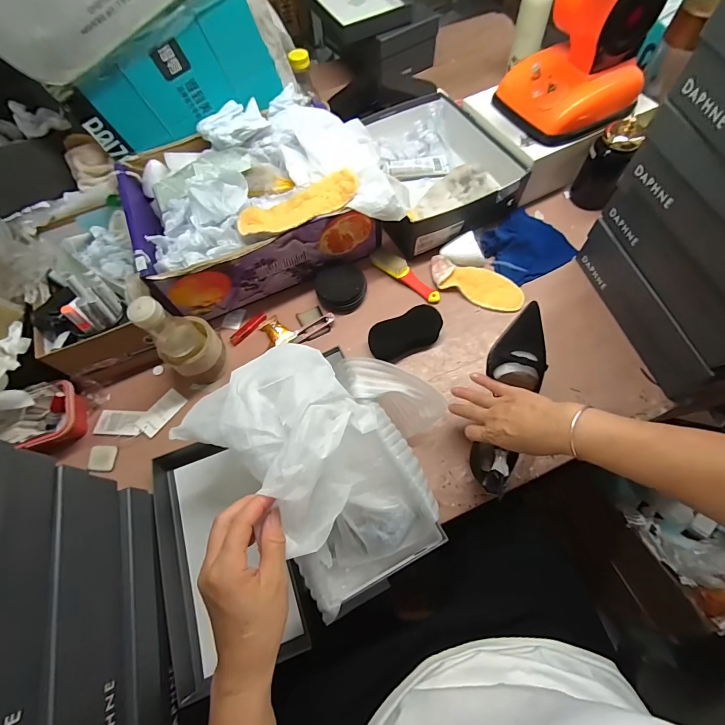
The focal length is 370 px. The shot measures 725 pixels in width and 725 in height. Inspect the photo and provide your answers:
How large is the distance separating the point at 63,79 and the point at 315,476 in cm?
71.9

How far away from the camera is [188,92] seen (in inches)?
25.53

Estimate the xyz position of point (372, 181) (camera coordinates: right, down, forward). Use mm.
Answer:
(16, -293, 596)

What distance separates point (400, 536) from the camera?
0.46 m

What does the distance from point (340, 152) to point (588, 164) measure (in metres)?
0.51

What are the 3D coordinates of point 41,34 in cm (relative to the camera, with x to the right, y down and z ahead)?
(-44.3, -45.2, 50.8)

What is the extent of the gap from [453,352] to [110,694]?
0.60 meters

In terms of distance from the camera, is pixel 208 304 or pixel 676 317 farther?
pixel 208 304

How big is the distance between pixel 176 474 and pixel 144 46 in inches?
26.32

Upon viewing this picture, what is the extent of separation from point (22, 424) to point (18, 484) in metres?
0.31

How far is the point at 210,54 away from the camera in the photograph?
0.62m

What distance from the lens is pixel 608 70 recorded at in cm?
63.1

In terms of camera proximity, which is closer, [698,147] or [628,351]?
[698,147]

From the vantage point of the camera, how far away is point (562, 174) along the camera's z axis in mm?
737

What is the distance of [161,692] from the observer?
41.6 cm

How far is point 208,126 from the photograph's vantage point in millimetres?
650

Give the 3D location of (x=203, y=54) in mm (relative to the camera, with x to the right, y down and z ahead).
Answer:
(-266, -515, 615)

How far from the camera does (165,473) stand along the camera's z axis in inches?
22.15

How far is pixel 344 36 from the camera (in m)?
0.85

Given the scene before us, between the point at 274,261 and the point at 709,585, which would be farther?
the point at 709,585

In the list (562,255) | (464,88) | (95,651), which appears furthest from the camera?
(464,88)

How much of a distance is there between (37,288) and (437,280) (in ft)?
2.27

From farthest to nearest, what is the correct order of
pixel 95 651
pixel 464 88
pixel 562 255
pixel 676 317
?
pixel 464 88 → pixel 562 255 → pixel 676 317 → pixel 95 651
